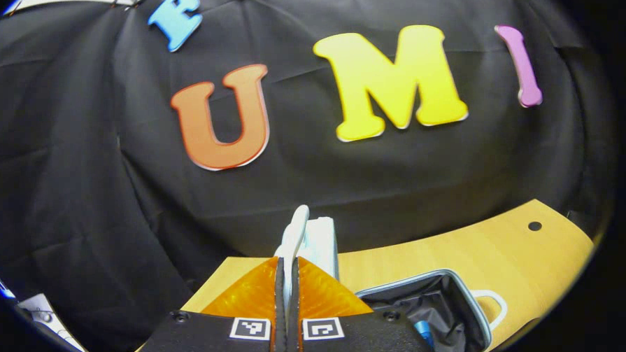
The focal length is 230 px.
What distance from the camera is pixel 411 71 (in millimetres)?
430

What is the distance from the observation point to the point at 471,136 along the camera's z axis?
446 mm

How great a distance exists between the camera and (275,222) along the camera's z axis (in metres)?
0.590

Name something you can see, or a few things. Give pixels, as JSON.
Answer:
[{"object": "lid", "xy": [323, 244]}, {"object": "blue product", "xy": [422, 330]}, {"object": "wooden table", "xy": [475, 251]}]

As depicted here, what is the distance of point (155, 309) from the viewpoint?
53.7cm

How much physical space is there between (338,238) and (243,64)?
590 millimetres

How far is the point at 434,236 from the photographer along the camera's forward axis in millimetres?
541

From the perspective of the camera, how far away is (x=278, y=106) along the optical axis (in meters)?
0.515

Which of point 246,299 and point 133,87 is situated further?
point 133,87

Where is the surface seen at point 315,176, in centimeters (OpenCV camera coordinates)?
(0.7, 0.0, 54.0)

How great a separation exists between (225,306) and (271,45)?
0.605 metres

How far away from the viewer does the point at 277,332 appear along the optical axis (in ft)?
0.211

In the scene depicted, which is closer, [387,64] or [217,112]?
[387,64]

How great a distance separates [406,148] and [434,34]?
1.152ft

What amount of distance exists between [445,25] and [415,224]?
24.17 inches

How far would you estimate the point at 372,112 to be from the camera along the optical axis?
47.2cm

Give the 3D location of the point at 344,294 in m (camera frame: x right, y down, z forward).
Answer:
(0.017, 0.066, 0.094)
